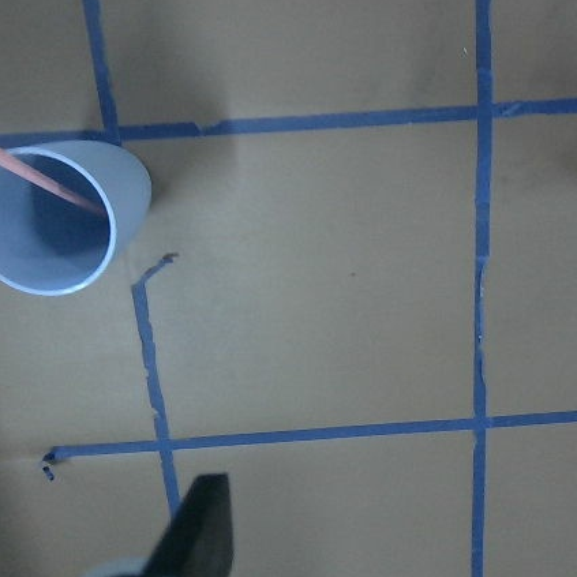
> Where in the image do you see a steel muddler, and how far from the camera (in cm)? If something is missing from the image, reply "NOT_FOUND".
NOT_FOUND
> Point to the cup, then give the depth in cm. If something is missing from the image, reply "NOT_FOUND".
(42, 221), 38.4 centimeters
